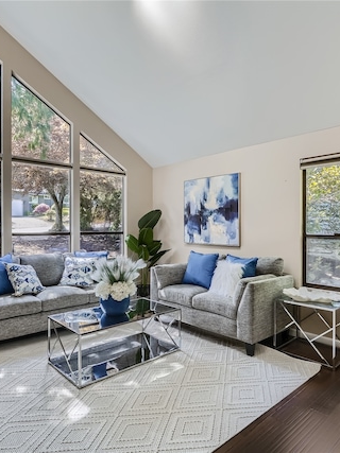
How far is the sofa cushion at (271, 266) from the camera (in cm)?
362.3
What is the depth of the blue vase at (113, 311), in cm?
293.8
